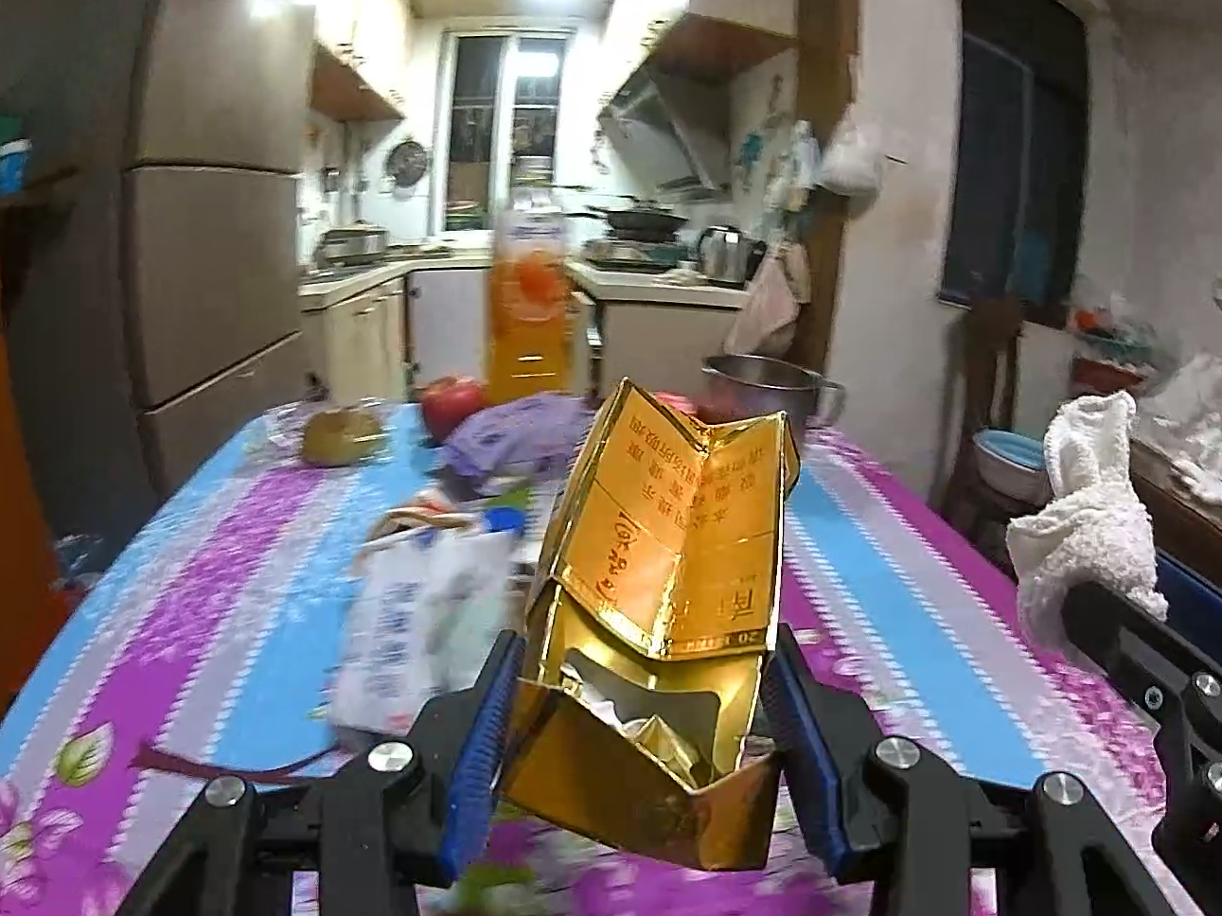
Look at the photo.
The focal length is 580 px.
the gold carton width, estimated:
1.8 inches.
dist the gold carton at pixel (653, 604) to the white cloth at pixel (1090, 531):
3.8 inches.
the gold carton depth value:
4.8 inches.
